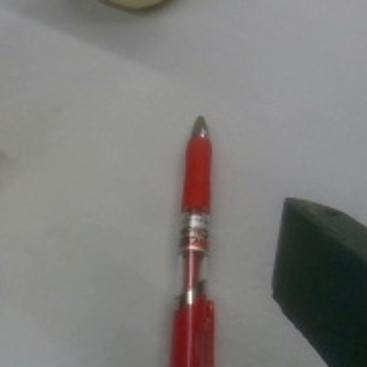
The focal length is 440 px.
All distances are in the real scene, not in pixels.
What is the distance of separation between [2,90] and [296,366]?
19.2 cm

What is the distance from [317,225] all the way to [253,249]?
96 millimetres

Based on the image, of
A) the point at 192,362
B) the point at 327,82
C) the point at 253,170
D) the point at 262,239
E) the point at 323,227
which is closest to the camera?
the point at 323,227

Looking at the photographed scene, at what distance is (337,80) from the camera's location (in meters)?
0.245

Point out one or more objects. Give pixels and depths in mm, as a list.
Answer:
- slim red plastic ballpoint pen (192, 286): 164 mm

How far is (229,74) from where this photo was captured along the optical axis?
9.64 inches

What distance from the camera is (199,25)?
0.269m

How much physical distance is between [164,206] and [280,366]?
0.247 feet

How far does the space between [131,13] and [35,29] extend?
60 millimetres

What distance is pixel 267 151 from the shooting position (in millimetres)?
215

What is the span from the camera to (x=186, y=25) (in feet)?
0.882

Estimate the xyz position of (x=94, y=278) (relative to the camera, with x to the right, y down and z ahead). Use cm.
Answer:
(-3.5, 3.8, 17.3)

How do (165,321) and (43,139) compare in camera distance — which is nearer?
(165,321)

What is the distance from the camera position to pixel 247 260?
0.182 meters

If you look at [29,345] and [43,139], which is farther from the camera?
[43,139]

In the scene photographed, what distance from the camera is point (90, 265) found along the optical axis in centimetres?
17.6

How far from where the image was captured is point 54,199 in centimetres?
19.3

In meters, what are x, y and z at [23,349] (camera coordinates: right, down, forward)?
(-0.058, 0.062, 0.154)
